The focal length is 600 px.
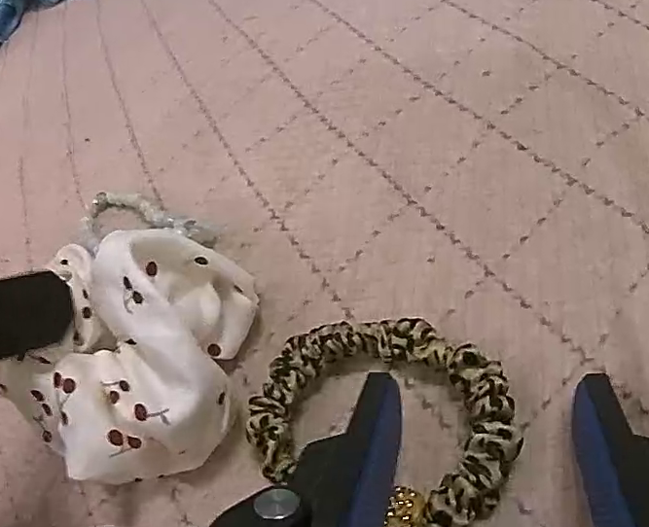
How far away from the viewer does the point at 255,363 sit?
15.9 cm

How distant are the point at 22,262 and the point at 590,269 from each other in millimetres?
227

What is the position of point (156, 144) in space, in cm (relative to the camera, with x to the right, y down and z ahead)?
(-7.3, -4.8, 24.3)

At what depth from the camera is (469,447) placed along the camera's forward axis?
115 millimetres

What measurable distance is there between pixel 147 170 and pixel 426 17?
12.6 cm

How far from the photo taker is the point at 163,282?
0.14 m

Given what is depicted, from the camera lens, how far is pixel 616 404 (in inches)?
3.87

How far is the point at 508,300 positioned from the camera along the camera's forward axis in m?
0.14

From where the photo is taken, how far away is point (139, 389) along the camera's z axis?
13.2 cm

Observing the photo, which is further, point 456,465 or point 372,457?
point 456,465

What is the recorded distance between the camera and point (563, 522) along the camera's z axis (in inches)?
4.06

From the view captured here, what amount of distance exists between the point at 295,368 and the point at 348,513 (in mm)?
66

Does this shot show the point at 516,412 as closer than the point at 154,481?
Yes

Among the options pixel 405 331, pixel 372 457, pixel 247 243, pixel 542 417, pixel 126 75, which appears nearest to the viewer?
pixel 372 457

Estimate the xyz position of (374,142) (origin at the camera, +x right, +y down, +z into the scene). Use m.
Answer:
(0.015, -0.038, 0.186)

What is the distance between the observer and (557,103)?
163 millimetres

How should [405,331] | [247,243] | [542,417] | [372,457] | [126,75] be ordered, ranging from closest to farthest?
[372,457], [542,417], [405,331], [247,243], [126,75]

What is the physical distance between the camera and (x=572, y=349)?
122mm

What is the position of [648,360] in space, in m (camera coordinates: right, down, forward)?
(0.068, 0.022, 0.112)

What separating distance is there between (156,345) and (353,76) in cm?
12.8

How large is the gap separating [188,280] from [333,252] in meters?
0.04

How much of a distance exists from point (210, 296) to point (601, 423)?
0.318 ft

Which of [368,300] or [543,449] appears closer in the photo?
[543,449]
